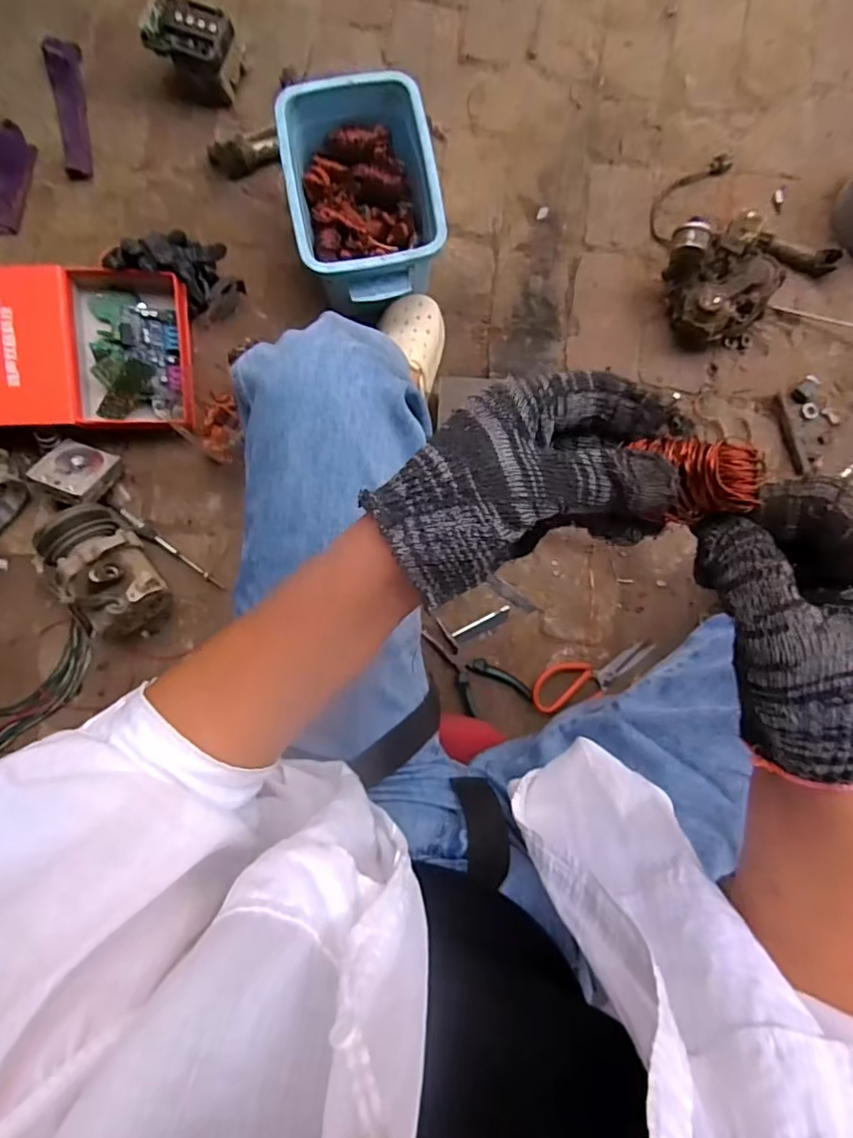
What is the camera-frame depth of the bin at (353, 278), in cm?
80.4
